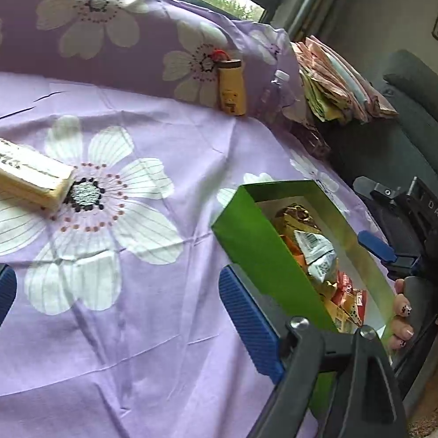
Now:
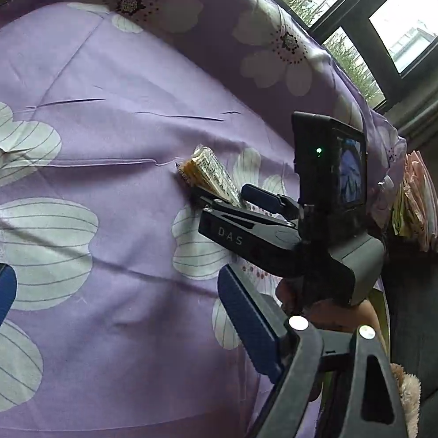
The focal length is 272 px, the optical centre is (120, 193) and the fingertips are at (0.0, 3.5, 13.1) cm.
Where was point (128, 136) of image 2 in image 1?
out of view
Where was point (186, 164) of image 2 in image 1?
out of view
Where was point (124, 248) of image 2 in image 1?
out of view
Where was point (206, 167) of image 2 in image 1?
out of view
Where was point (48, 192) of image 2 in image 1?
out of view
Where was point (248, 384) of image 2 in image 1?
[108, 348]
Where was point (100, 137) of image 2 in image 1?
out of view
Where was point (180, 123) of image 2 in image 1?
out of view
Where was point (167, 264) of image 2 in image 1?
out of view
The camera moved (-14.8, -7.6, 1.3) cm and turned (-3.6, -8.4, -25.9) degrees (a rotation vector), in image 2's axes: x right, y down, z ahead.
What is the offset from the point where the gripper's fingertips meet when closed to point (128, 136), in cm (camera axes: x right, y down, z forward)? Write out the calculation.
In image 1: out of view, so can't triangulate
Estimated depth ≈ 23.7 cm
Right of the camera = (x - centre x) · depth / focal length = (128 - 120) · 23.7 / 272 = 0.7 cm
Down from the camera = (y - centre y) · depth / focal length = (136 - 193) · 23.7 / 272 = -5.0 cm
From the fingertips = (right, down, depth) - fingertips = (0.7, -5.0, 23.7) - (0.0, 3.5, 13.1) = (0.7, -8.5, 10.6) cm
Would closing now pinch that exact spot? no
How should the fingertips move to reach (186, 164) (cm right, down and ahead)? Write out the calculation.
In image 1: out of view, so can't triangulate
Estimated depth ≈ 25.8 cm
Right of the camera = (x - centre x) · depth / focal length = (186 - 120) · 25.8 / 272 = 6.3 cm
Down from the camera = (y - centre y) · depth / focal length = (164 - 193) · 25.8 / 272 = -2.8 cm
From the fingertips = (right, down, depth) - fingertips = (6.3, -2.8, 25.8) - (0.0, 3.5, 13.1) = (6.3, -6.3, 12.7) cm
Would closing now pinch that exact spot? no
